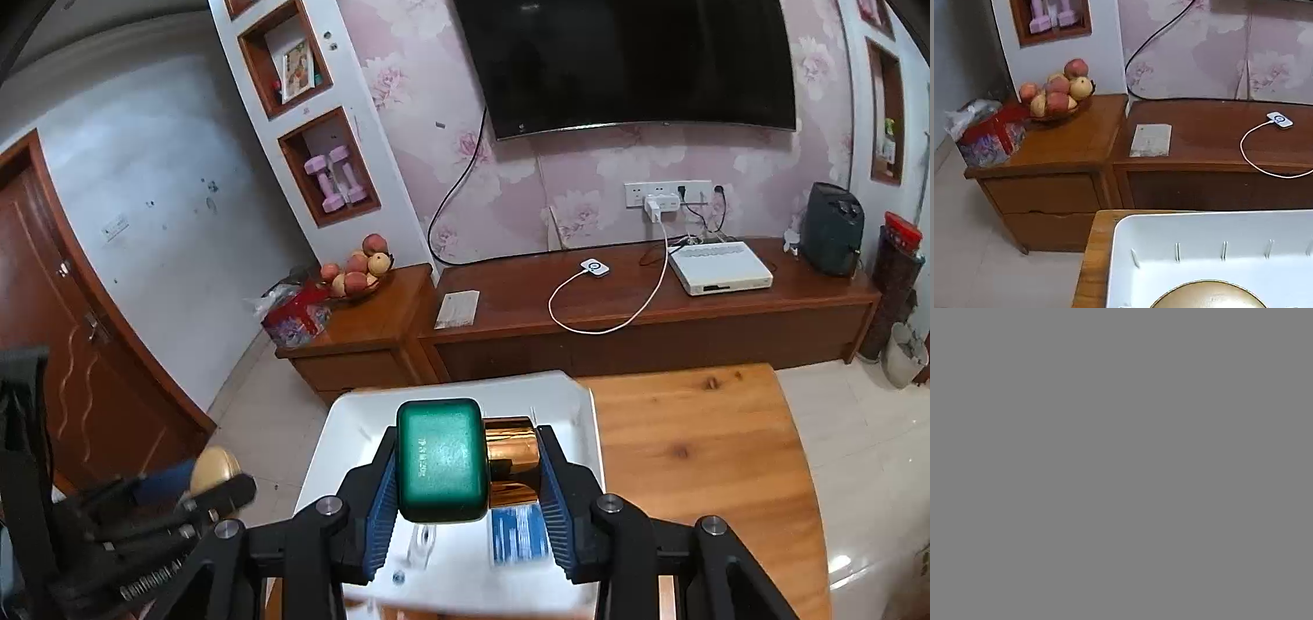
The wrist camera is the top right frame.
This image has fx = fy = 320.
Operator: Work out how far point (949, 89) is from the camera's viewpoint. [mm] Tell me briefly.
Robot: The range from the camera to point (949, 89) is 2094 millimetres.
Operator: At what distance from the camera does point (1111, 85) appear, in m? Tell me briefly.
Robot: Along the camera's viewing axis, point (1111, 85) is 1.185 metres out.
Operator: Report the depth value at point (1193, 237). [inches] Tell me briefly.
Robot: Point (1193, 237) has a depth from the camera of 14.3 inches.
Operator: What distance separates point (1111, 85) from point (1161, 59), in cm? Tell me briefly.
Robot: The actual distance between point (1111, 85) and point (1161, 59) is close to 21.5 centimetres.
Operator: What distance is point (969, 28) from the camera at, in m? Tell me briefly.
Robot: From where the picture was taken, point (969, 28) is about 2.193 metres away.
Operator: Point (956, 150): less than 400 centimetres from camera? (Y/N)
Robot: Y
